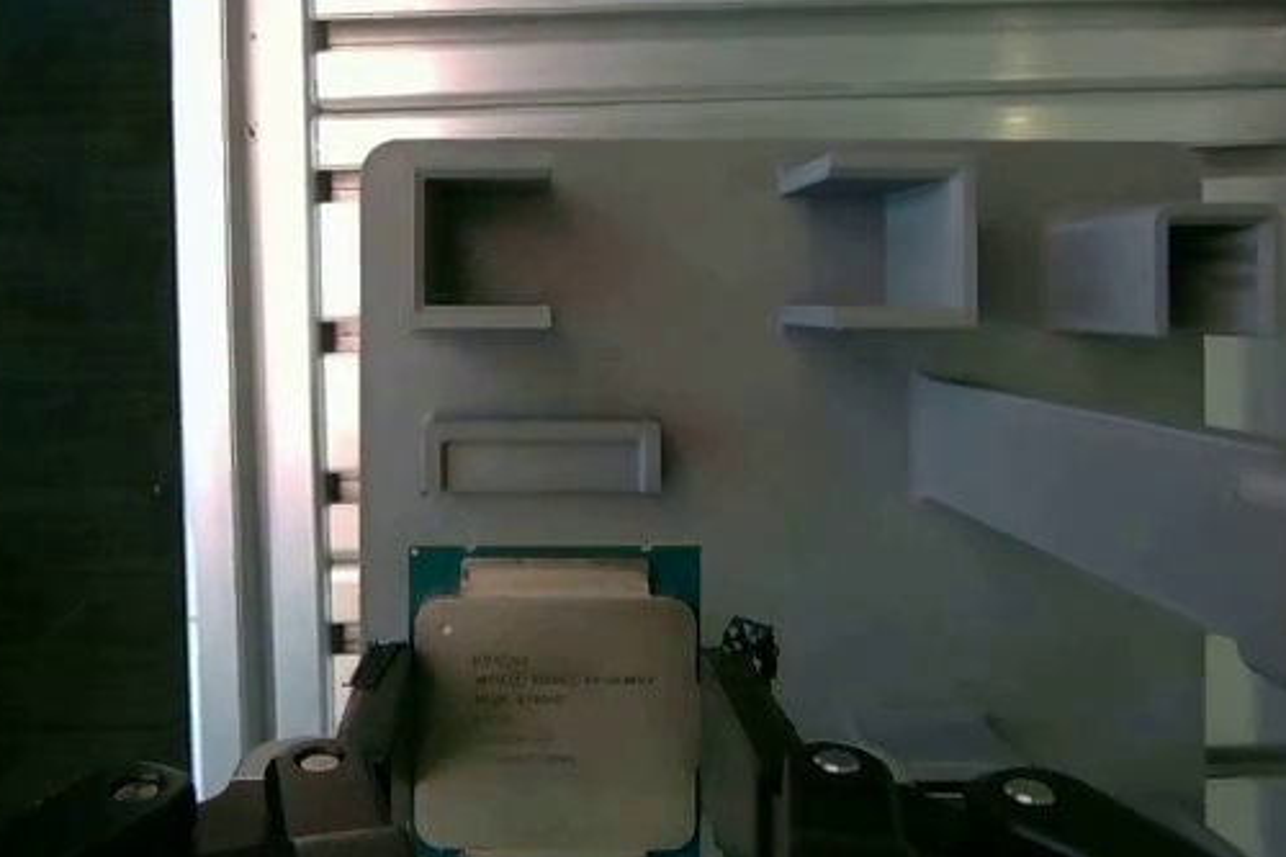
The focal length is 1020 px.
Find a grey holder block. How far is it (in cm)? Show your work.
Location: (1192, 266)
Edges: (1165, 204), (1165, 335)
Apparent size = 335 - 204 = 131 px
Actual size ≈ 2.9 cm
Depth = focal length * actual size / apparent size = 1020 * 2.9 / 131 = 22.6 cm
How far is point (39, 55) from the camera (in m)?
1.104
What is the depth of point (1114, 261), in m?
0.234
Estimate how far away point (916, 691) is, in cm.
26.1
